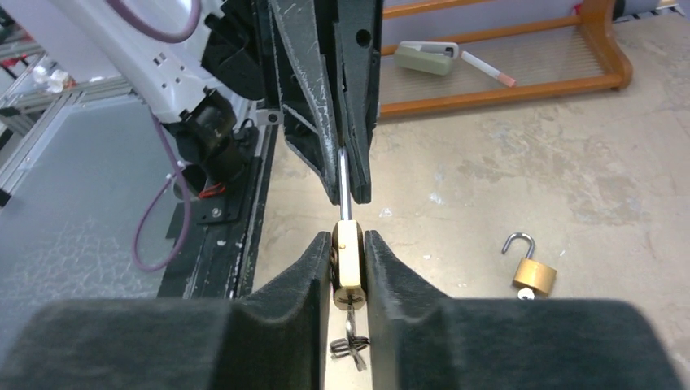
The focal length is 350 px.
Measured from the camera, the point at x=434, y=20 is 648 millimetres away.
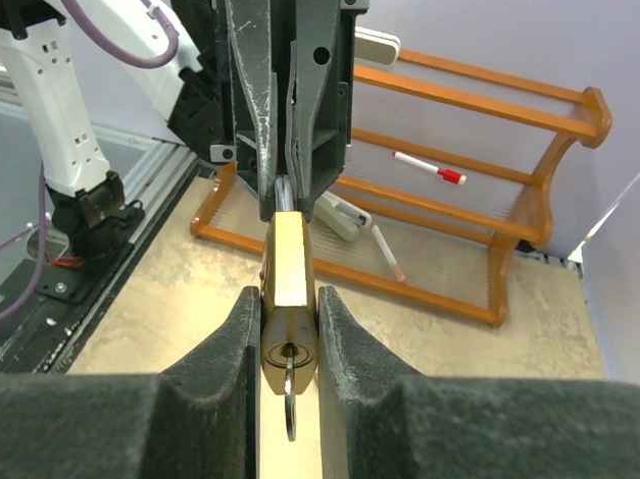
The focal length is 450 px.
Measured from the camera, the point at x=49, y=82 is 444 millimetres away.
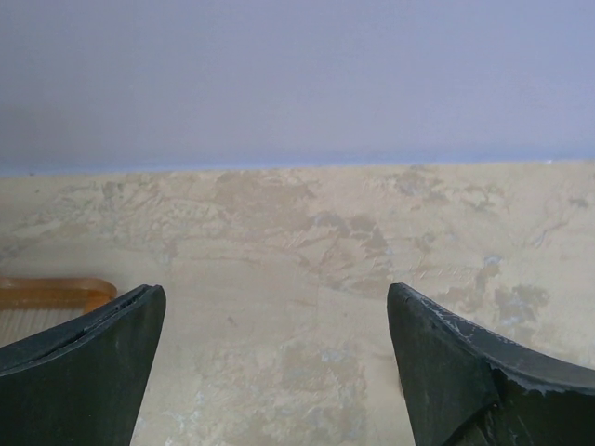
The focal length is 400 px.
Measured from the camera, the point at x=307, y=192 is 460 millimetres away.
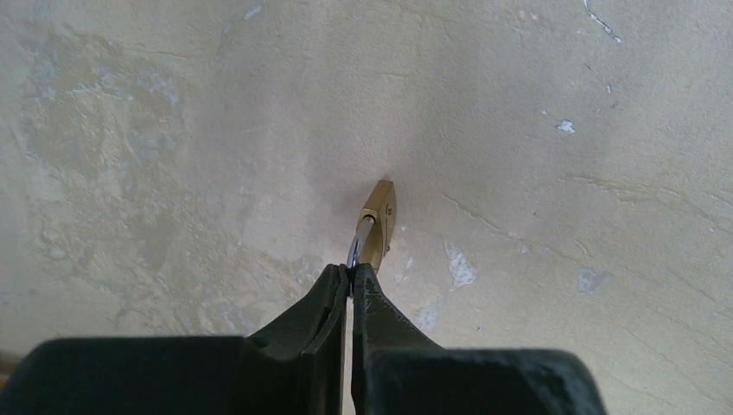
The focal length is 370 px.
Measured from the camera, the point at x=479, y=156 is 179 millimetres away.
